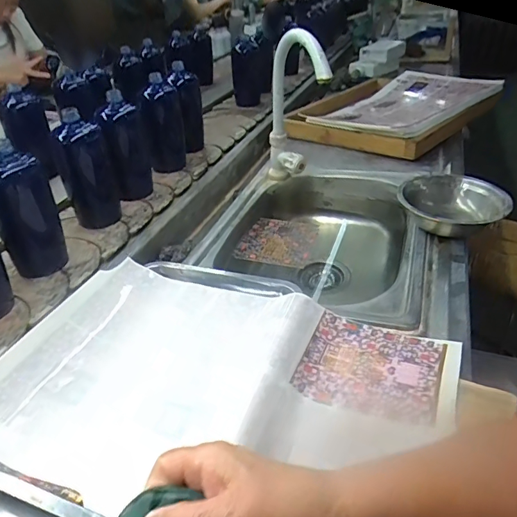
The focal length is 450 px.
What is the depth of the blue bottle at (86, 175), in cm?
75.9
